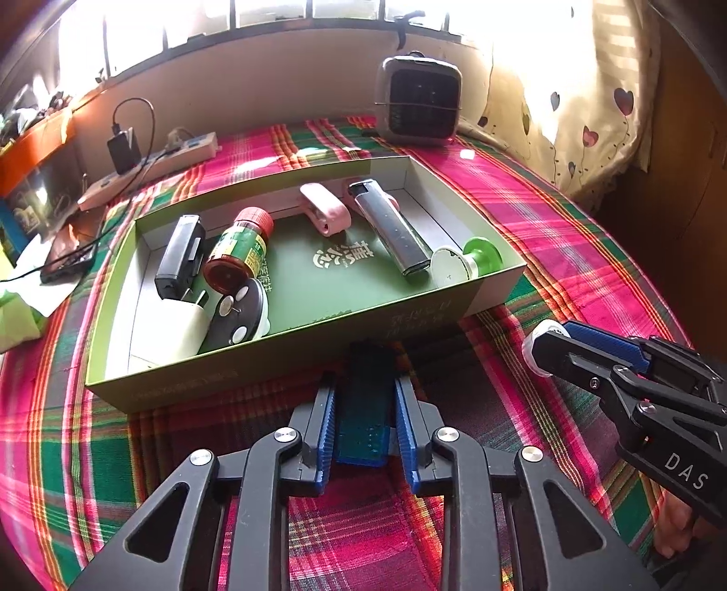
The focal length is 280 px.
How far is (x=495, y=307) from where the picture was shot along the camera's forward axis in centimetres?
16.4

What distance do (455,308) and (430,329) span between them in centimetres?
1.8

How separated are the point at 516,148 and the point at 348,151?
0.41 m

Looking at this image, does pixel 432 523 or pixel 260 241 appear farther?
pixel 260 241

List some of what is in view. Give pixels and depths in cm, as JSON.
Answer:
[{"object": "green box", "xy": [273, 359], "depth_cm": 11.3}, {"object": "blue USB stick", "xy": [366, 409], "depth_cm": 10.7}]

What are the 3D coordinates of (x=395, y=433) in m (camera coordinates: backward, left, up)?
(-0.109, -0.013, -0.052)

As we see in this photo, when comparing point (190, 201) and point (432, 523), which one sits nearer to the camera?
point (432, 523)

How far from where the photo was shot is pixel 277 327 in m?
0.15

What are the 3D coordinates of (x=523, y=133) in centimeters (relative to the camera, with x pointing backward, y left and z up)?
(-43.2, -33.9, 36.9)

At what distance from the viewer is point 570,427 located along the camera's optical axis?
0.371ft

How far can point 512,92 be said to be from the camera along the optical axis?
1.304ft

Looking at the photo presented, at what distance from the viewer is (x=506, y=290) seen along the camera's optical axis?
0.496ft

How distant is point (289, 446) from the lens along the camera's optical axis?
0.07m

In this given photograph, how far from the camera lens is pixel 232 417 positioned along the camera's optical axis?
0.378 feet

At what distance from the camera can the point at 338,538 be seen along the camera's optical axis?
0.280 feet

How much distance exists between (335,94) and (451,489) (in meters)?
0.58

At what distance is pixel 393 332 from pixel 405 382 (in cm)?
3.0

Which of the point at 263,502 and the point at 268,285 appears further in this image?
the point at 268,285
